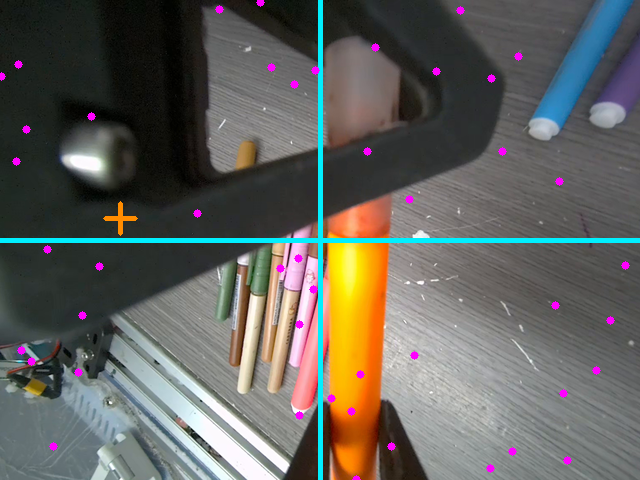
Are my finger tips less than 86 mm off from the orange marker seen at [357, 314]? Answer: yes
